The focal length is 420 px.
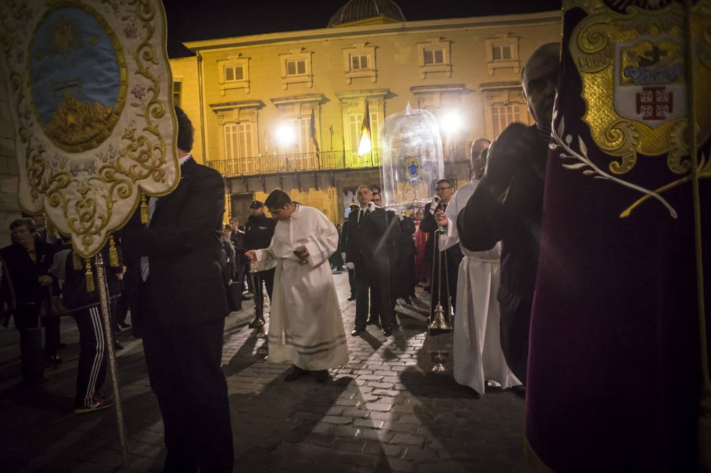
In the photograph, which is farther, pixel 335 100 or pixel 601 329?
pixel 335 100

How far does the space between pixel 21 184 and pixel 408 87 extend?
80.4 ft

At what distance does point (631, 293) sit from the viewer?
1.08 metres

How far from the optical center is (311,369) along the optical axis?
451 centimetres

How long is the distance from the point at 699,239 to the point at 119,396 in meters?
2.41

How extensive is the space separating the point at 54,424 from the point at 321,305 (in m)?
2.67

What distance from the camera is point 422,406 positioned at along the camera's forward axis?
12.2ft

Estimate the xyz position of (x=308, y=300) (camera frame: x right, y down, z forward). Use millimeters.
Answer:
(-520, 719, 4672)

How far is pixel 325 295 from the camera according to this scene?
473 cm

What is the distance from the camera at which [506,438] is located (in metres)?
3.03

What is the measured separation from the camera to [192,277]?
2.37 metres

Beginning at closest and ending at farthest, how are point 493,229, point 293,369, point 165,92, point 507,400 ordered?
1. point 493,229
2. point 165,92
3. point 507,400
4. point 293,369

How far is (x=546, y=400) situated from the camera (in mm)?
1196

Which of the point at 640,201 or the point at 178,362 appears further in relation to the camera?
the point at 178,362

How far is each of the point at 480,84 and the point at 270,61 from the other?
498 inches

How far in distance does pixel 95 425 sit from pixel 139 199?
2721mm

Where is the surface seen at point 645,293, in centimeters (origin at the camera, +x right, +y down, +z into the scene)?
(74, 15, 107)

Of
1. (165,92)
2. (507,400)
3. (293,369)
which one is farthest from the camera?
(293,369)

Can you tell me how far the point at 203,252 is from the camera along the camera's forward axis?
2453mm

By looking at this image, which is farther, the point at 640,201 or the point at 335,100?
the point at 335,100

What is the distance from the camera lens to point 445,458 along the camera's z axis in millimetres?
2811

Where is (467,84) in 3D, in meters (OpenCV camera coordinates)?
(6.62, -8.98, 24.78)

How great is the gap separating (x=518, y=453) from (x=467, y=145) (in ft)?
74.4
